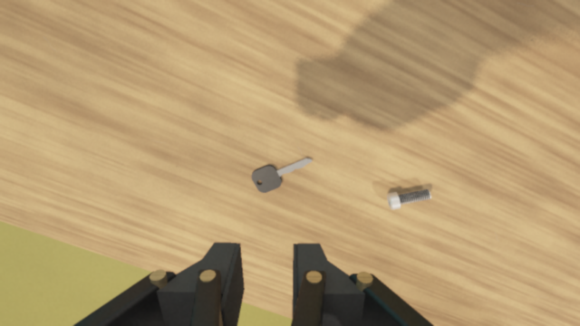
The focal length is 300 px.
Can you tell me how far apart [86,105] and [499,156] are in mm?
287

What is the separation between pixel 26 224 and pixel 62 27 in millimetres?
162

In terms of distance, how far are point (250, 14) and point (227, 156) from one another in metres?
0.094

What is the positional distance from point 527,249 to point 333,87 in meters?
0.209

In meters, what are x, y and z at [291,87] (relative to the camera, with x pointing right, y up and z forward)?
(0.001, 0.049, 0.196)

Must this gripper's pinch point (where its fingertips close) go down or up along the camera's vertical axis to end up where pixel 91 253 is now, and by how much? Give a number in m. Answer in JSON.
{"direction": "down", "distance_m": 0.037}

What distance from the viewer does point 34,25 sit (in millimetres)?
183

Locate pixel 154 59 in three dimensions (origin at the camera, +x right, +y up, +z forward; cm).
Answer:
(-8.5, 6.5, 19.0)

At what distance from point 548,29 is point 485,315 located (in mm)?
241

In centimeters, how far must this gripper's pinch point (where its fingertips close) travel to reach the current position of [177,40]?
14.8

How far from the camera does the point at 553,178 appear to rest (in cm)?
21.9

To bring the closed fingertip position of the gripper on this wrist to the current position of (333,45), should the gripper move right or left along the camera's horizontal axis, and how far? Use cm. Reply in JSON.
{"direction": "right", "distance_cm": 3.5}

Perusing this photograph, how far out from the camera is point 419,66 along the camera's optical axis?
18.9 cm

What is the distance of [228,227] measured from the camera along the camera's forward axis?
0.241 metres

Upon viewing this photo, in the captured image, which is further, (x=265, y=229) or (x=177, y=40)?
(x=265, y=229)

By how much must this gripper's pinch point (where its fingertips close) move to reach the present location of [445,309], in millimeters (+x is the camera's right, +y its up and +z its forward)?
(150, -94, 161)

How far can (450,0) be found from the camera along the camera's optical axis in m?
0.174

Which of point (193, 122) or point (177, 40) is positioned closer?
point (177, 40)

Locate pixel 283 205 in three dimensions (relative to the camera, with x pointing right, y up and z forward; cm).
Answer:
(-0.5, -3.3, 23.2)

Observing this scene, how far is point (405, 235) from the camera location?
24.2 centimetres

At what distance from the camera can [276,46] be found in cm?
18.6

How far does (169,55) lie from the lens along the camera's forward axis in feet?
0.619

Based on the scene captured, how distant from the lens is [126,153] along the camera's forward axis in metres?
0.216

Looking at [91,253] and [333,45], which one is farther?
[91,253]

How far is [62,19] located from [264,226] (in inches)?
7.44
